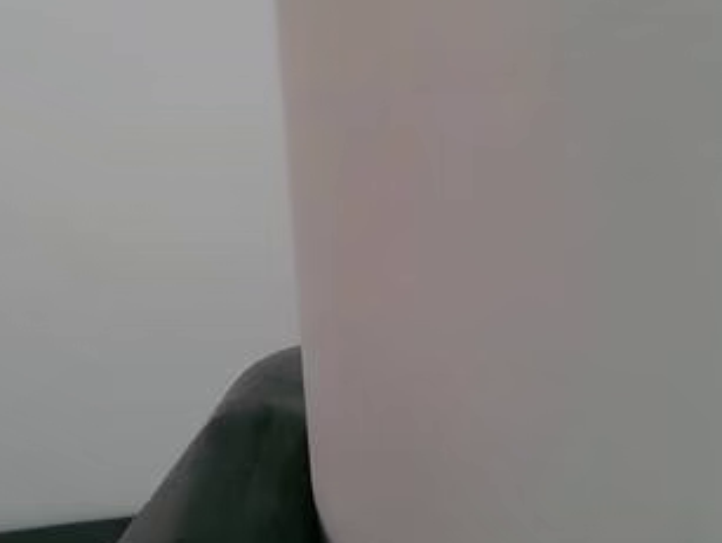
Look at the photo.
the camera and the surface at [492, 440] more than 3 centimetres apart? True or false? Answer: true
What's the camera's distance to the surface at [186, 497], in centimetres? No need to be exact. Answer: roughly 6 centimetres
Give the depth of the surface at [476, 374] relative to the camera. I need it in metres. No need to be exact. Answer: roughly 0.06 metres
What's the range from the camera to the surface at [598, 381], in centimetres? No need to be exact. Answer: roughly 5 centimetres
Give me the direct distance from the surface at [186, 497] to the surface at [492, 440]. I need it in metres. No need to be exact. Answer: roughly 0.02 metres
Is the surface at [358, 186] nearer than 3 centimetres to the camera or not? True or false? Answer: false
